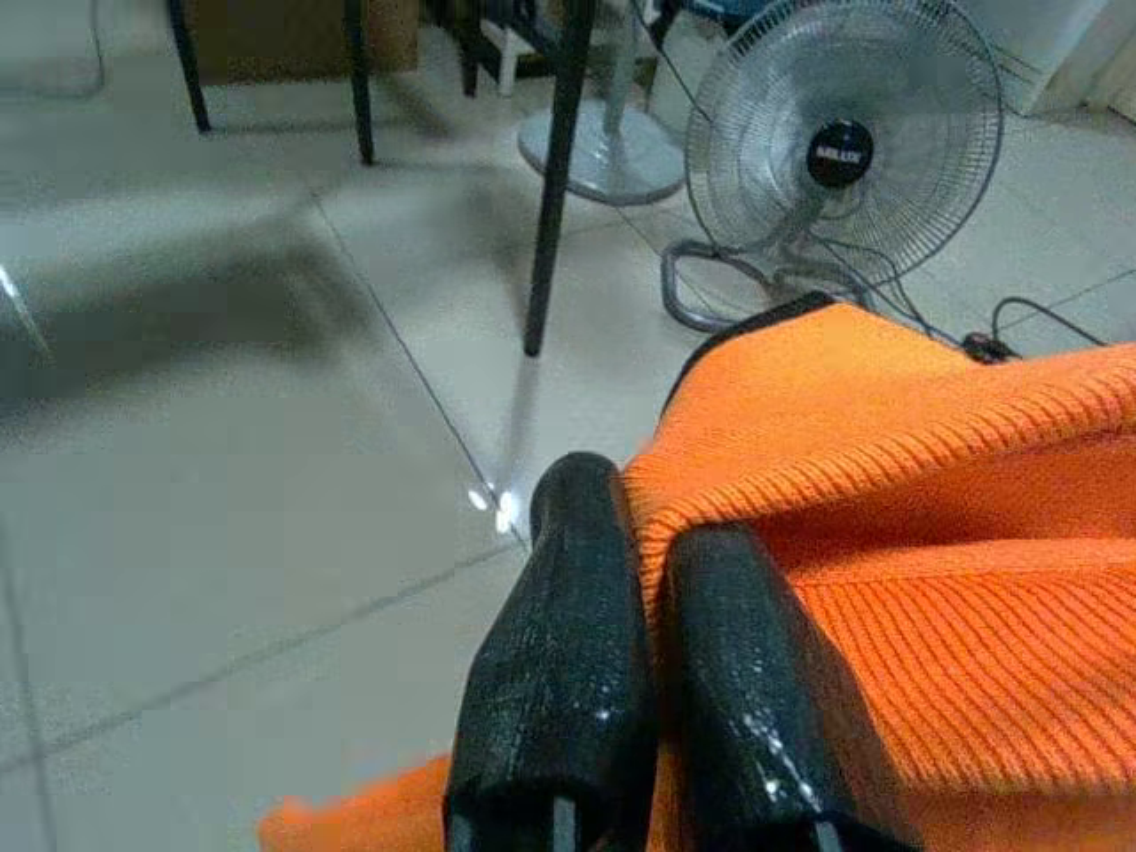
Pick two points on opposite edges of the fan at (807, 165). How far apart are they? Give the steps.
Physical span ≈ 45.2 cm
Opposite edges: (687, 165), (994, 165)
Span in pixels = 994 - 687 = 307 px
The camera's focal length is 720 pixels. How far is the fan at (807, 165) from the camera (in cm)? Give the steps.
Depth = focal length · physical span / span in pixels = 720 · 45.2 / 307 = 106.0 cm
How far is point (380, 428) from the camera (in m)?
0.956
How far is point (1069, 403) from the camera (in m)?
0.073
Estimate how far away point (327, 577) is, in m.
0.834
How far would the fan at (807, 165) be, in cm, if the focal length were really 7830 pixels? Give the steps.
Depth = focal length · physical span / span in pixels = 7830 · 45.2 / 307 = 1152.8 cm
